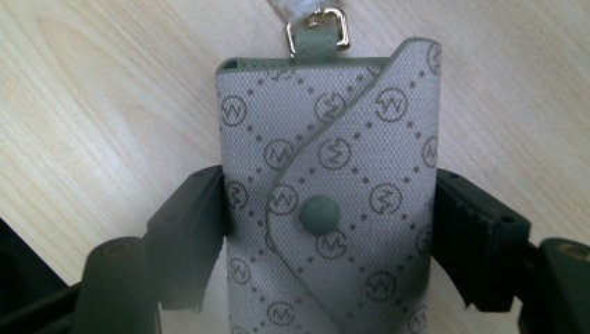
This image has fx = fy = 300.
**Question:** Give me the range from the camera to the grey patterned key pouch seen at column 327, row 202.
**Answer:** The depth is 0.079 m.

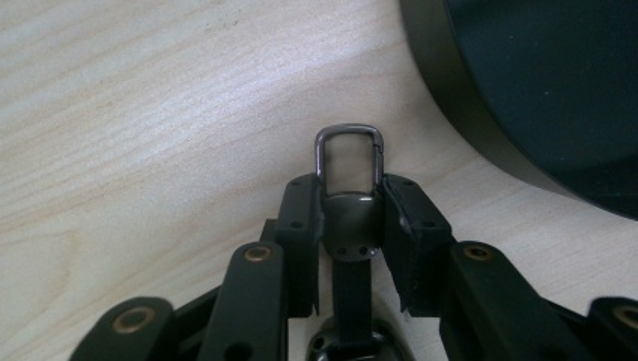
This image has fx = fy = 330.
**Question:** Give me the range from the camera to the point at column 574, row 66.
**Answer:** The depth is 0.100 m.

